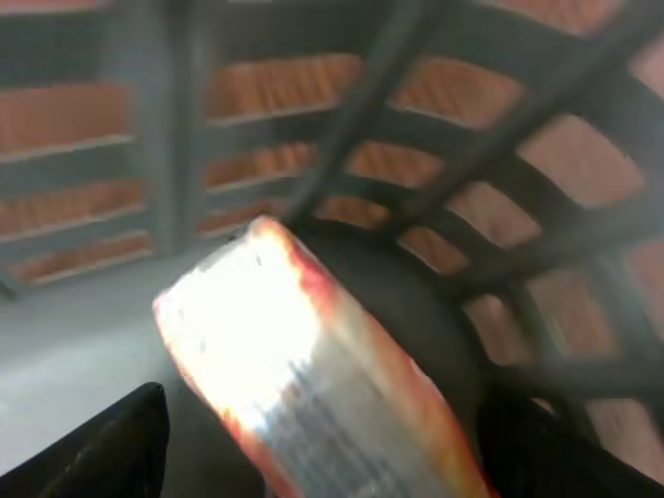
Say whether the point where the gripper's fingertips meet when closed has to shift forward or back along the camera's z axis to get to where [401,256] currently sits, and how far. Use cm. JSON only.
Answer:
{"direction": "forward", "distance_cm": 3.7}

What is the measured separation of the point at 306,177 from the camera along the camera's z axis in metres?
0.096

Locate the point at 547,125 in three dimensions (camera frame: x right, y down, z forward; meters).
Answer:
(0.038, -0.022, 0.079)

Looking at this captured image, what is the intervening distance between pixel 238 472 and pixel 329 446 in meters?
0.052

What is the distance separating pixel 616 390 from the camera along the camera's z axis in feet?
0.314

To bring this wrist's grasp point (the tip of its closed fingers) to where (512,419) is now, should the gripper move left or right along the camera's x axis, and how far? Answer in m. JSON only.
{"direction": "right", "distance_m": 0.035}

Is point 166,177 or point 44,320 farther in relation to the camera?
point 44,320

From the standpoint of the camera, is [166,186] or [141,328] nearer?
[166,186]

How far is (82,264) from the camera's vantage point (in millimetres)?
90

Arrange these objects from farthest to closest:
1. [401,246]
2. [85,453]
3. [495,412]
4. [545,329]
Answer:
[401,246] > [545,329] > [495,412] > [85,453]

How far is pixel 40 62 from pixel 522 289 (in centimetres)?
10.3

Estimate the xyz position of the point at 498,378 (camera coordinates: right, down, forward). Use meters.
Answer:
(0.047, 0.036, 0.127)

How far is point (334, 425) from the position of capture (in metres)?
0.073

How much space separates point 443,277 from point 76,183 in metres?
0.096

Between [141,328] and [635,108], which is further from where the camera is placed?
[141,328]

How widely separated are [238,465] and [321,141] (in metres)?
0.083

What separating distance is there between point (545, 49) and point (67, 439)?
3.65 inches

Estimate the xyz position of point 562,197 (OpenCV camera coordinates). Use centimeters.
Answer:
(4.5, -1.0, 8.8)

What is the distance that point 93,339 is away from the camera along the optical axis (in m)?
0.107

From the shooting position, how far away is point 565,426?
72mm

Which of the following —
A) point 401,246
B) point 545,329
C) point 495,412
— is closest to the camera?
point 495,412

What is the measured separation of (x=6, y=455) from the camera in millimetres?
98

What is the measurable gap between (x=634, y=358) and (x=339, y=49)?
8.2 cm

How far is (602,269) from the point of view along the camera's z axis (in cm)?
9.0

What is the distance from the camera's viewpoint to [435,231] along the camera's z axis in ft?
0.385

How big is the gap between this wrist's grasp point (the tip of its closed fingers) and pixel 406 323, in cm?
4.6

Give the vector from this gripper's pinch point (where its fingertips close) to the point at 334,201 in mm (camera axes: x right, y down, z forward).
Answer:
(4, -46, 18)
